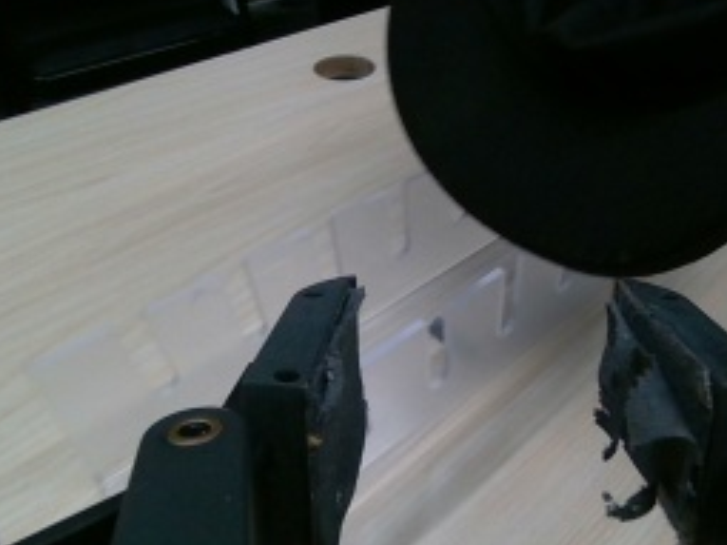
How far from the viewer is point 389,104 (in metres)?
0.470

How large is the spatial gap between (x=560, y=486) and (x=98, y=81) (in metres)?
1.126

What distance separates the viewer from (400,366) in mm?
210

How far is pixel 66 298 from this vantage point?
32.2 centimetres

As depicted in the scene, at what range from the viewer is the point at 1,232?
1.197ft

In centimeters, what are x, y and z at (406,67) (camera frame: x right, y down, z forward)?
(1.5, -6.8, 20.9)

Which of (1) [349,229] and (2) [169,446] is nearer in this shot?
(2) [169,446]

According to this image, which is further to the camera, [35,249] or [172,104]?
[172,104]

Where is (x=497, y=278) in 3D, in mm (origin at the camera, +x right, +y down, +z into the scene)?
(49, 2, 222)

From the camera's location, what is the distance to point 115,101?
479mm

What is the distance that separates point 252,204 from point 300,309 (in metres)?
0.292

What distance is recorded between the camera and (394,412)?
0.227 m

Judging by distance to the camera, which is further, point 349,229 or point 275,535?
point 349,229

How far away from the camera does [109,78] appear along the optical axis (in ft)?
3.757

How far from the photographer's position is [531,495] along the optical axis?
22.9 cm

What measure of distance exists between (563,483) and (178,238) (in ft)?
0.787

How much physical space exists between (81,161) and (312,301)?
0.371 metres
